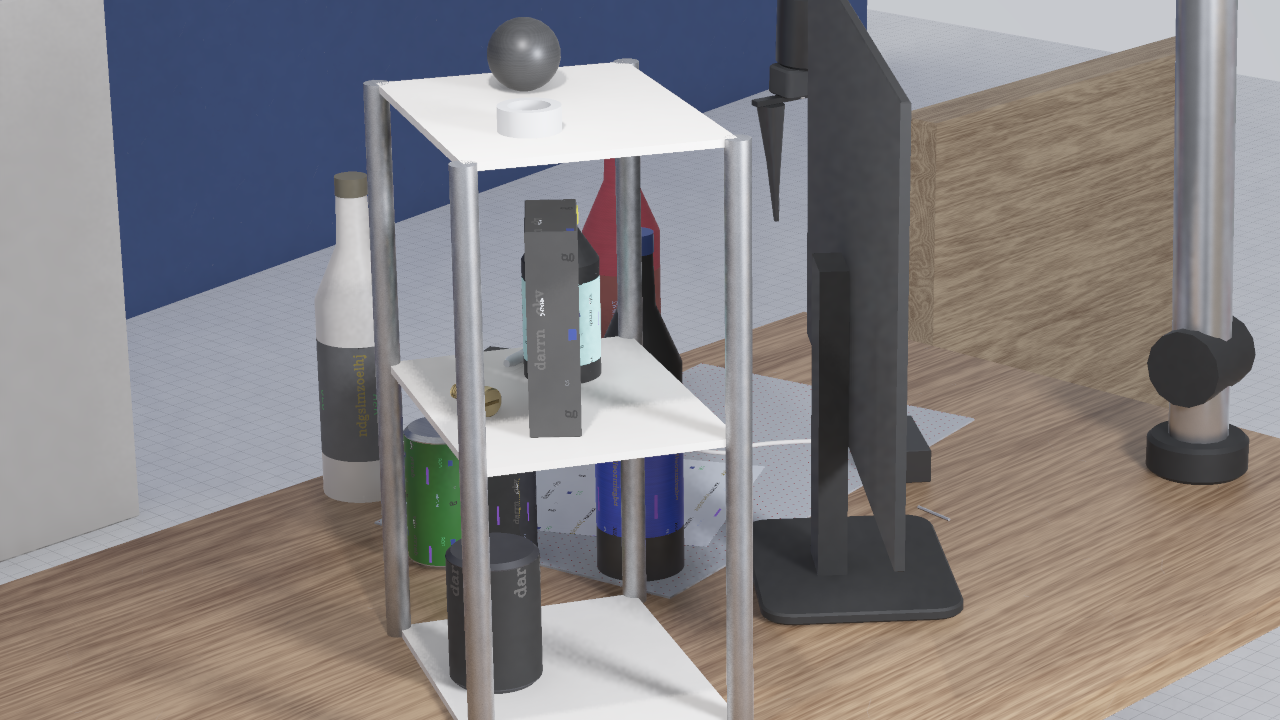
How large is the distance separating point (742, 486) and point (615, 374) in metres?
0.190

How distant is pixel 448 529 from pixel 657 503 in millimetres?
185

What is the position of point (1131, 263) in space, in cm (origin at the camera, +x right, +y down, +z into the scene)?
(74.0, -14.5, 462.5)

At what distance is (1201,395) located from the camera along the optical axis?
9.224ft

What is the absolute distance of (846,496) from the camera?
2.593 m

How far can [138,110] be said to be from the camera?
19.013 feet

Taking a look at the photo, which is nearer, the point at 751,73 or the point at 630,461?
the point at 630,461

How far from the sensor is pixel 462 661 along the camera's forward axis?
94.69 inches

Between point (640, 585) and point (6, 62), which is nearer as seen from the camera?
point (640, 585)

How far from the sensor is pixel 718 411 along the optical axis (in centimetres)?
304.7

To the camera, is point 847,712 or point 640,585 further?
point 640,585

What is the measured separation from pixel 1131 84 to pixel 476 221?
2.526 m

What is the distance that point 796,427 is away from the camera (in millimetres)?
3000

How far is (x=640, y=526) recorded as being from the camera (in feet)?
8.431

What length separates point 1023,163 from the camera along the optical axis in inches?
172.15

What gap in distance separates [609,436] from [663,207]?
169.14 inches

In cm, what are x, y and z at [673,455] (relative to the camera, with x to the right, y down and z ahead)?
(2.9, 8.1, 261.1)
